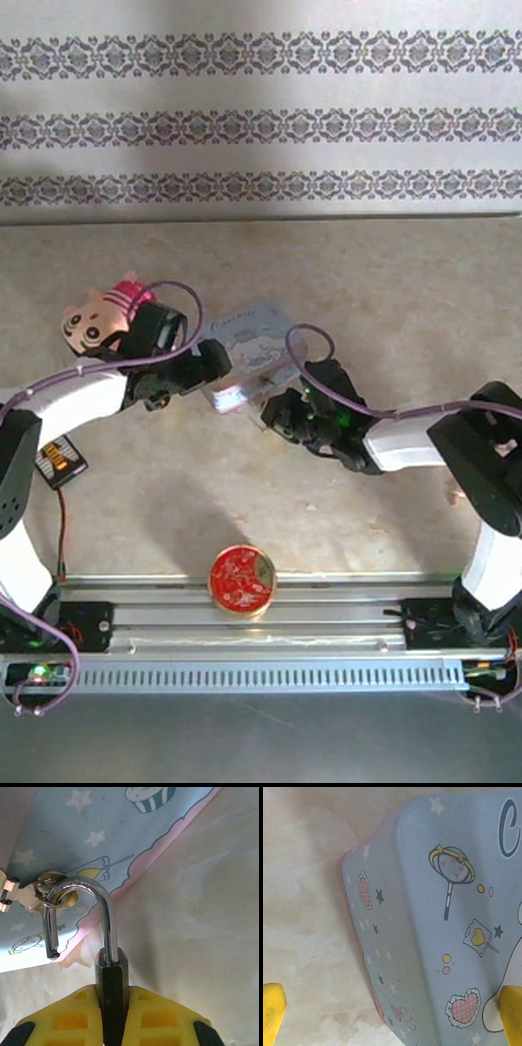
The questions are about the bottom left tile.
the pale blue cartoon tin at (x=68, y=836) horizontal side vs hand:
Left.
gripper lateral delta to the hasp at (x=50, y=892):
2.1 centimeters left.
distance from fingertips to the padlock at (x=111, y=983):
2.3 centimeters.
